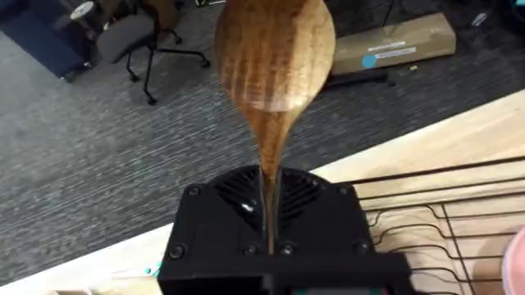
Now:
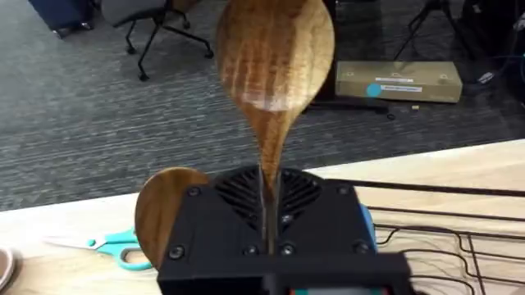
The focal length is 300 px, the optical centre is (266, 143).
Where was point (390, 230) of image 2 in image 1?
[379, 211]
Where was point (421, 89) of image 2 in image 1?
[415, 49]
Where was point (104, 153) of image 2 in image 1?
[135, 180]
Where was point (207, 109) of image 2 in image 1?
[216, 117]
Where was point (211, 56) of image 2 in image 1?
[208, 66]
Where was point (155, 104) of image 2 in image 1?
[169, 124]
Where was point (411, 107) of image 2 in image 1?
[409, 69]
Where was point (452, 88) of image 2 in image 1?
[445, 40]
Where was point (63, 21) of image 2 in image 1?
[67, 66]
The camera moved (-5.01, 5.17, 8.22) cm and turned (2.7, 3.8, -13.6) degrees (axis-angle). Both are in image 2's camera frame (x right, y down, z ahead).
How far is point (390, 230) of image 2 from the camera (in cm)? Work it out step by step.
In image 1: (379, 211)
Lens distortion: small
Corrected for the turn = (379, 211) rotated by (-2.7, -3.8, 13.6) degrees = (338, 247)
Parallax in x = 338 − 390 = -52 px
Pixels from centre = 338 − 266 = 72 px
Depth = (focal length × move right − pixels from centre × move ahead) / parallax = (300 × (-5.01) − 72 × 8.22) / (-52) = (-1503 − 591.84) / (-52) = -2094.84 / (-52) = 40.3 cm
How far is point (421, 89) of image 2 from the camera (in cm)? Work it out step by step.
In image 1: (415, 49)
Lens distortion: small
Corrected for the turn = (415, 49) rotated by (-2.7, -3.8, 13.6) degrees = (405, 100)
Parallax in x = 405 − 421 = -16 px
Pixels from centre = 405 − 266 = 139 px
Depth = (focal length × move right − pixels from centre × move ahead) / parallax = (300 × (-5.01) − 139 × 8.22) / (-16) = (-1503 − 1142.58) / (-16) = -2645.58 / (-16) = 165.3 cm
